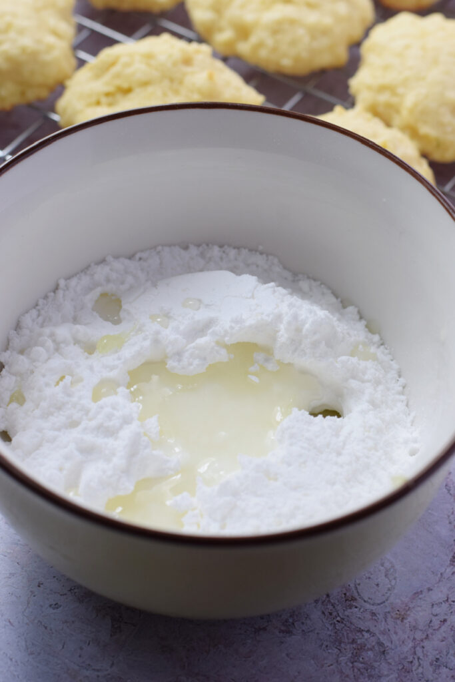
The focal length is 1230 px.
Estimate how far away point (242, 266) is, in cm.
34.5
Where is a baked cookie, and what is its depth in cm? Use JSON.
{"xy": [149, 78], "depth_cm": 40.3}
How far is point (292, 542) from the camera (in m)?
0.258
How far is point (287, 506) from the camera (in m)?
0.288
